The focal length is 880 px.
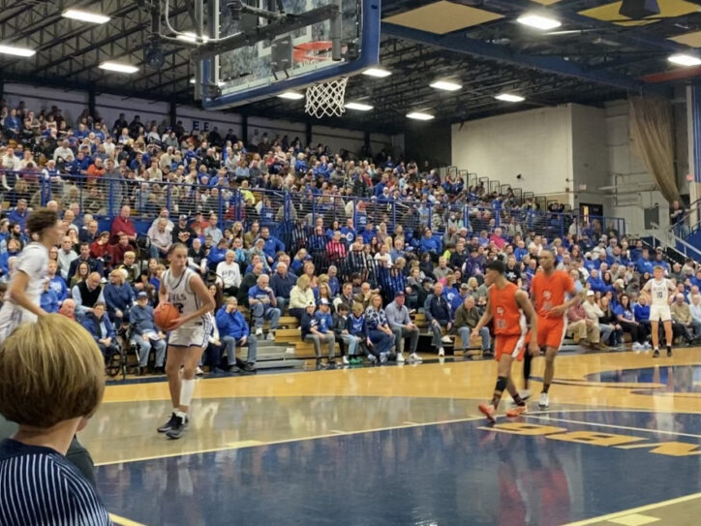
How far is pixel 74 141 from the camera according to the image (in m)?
22.1

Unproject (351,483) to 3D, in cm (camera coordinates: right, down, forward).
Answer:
(1, 146, 582)

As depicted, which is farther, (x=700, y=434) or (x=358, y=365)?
(x=358, y=365)

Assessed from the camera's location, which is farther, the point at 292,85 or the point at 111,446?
the point at 292,85

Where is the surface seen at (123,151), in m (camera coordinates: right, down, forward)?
(-5.85, -2.87, 22.54)

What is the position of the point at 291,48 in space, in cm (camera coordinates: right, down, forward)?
(-68, -250, 1024)

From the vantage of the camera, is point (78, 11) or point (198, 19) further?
point (78, 11)

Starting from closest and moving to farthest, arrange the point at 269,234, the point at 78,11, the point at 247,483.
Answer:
the point at 247,483
the point at 269,234
the point at 78,11

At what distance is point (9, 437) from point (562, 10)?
71.2 feet

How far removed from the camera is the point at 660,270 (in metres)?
17.4

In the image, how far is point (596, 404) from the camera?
9980mm

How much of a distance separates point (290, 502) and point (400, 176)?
965 inches

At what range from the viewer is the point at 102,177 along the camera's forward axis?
17.4m

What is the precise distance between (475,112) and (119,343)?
2597cm

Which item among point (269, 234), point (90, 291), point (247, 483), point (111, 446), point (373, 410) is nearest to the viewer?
point (247, 483)

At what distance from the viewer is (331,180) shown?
2635 centimetres

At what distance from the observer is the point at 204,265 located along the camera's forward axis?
15.7 m

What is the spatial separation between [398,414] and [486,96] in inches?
1028

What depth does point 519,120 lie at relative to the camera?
35.6 metres

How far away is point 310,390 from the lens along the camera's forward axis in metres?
11.7

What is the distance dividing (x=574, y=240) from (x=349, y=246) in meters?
10.7

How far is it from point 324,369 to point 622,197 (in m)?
22.3

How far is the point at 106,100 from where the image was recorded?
3283cm
